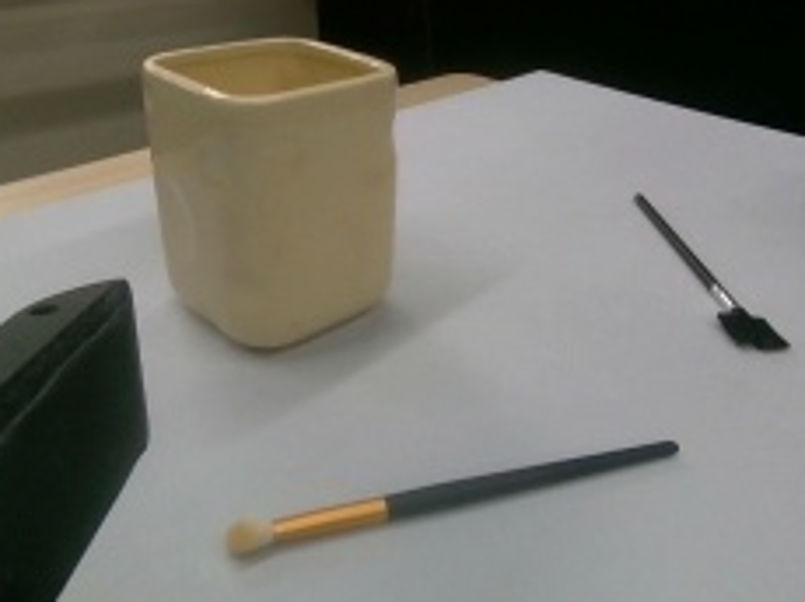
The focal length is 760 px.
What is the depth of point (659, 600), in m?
0.218
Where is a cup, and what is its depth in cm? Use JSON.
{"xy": [271, 187], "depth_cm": 27.4}
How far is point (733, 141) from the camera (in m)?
0.576
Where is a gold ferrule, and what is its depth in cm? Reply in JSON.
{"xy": [334, 519], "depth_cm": 23.3}
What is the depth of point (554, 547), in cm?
23.3
